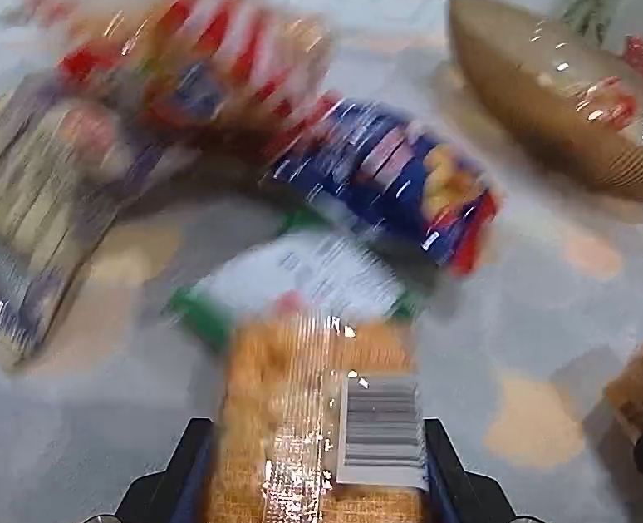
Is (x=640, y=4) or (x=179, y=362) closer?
(x=179, y=362)

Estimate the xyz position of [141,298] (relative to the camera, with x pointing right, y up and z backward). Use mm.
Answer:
(-68, -13, -183)

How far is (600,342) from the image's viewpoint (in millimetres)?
232

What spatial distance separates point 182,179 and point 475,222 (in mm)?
141

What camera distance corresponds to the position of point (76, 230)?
0.531 ft

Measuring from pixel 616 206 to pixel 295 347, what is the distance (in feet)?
1.094

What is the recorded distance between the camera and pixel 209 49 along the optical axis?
0.144m

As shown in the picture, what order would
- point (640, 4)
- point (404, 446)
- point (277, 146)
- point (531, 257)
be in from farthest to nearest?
point (640, 4) → point (531, 257) → point (277, 146) → point (404, 446)

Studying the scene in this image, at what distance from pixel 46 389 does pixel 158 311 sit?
51 millimetres

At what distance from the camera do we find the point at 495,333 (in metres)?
0.217

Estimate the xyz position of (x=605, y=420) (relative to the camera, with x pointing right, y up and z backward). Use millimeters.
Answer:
(129, -69, -197)

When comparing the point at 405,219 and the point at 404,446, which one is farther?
the point at 405,219

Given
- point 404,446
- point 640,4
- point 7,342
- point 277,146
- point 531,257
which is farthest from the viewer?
point 640,4

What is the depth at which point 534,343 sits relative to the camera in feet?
0.719

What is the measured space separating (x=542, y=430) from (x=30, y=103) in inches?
9.41

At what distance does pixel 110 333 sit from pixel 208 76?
9.4 cm

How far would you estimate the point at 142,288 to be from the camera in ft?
0.611

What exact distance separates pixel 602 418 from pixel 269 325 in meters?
0.169

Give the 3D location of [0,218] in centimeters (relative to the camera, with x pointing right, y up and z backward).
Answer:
(-11.3, 1.7, -15.5)

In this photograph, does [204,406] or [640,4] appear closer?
[204,406]

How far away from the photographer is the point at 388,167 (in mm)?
218

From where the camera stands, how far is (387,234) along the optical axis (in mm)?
219

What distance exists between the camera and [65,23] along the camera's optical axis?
0.520 ft
